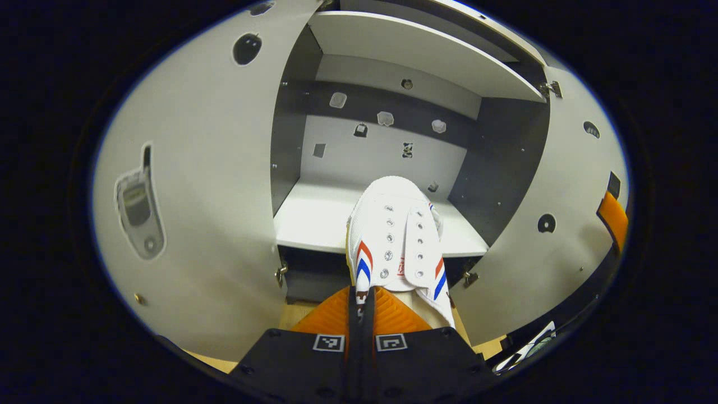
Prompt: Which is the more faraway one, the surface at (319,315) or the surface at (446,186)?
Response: The surface at (446,186) is further.

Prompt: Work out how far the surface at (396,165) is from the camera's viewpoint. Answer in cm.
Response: Estimated at 43.0cm.

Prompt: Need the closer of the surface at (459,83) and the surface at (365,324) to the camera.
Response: The surface at (365,324), it seems.

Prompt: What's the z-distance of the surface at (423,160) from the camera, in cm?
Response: Its depth is about 42.7cm.

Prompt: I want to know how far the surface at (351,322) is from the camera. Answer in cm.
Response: Close to 7.3cm.

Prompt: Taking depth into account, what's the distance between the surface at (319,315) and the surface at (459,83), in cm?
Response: 52.6cm or so.

